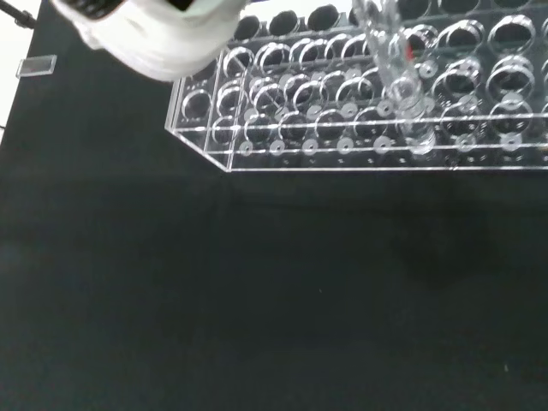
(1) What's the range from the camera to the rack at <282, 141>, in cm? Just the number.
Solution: 34.1
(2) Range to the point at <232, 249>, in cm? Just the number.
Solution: 34.5
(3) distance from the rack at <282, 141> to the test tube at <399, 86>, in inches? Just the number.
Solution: 4.3
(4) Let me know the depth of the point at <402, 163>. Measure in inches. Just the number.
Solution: 12.5
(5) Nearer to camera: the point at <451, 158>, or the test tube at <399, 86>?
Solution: test tube at <399, 86>
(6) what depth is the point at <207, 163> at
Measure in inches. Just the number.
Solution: 14.7
